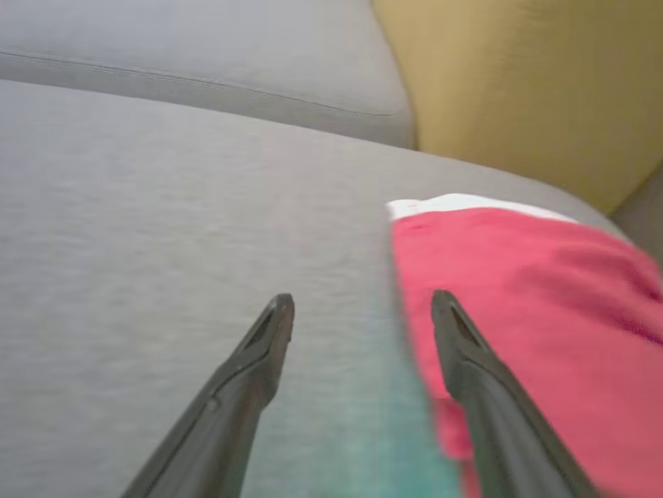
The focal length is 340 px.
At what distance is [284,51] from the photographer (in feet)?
1.636

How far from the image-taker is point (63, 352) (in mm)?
132

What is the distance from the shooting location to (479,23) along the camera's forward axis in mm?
379

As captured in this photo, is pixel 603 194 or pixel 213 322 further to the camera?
pixel 603 194

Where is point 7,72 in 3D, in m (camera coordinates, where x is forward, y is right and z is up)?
(0.384, -0.345, 0.188)

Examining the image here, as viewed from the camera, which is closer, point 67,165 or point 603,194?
point 67,165

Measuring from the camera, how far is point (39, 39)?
0.401m

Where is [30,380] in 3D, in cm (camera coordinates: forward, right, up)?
(12.3, -10.8, -4.7)

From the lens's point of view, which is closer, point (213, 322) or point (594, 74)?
point (213, 322)

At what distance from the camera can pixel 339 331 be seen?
0.535ft

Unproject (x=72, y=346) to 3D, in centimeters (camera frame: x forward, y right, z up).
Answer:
(13.5, -10.1, -3.8)

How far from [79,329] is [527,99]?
0.447 m

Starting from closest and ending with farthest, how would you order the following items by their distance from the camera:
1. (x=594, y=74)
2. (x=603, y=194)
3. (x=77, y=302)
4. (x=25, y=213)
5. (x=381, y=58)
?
1. (x=77, y=302)
2. (x=25, y=213)
3. (x=594, y=74)
4. (x=603, y=194)
5. (x=381, y=58)

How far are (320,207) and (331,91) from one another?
297 mm

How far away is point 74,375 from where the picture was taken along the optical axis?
0.128 meters

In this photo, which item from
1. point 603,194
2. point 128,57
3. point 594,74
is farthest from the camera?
point 603,194

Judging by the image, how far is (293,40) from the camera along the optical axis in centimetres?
53.8

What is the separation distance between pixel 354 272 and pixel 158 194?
0.397 feet

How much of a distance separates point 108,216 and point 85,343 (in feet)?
0.245

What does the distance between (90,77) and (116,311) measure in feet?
1.206

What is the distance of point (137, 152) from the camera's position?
0.230 metres

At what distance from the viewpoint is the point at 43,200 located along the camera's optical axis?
18.3 cm

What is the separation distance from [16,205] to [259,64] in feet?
1.148
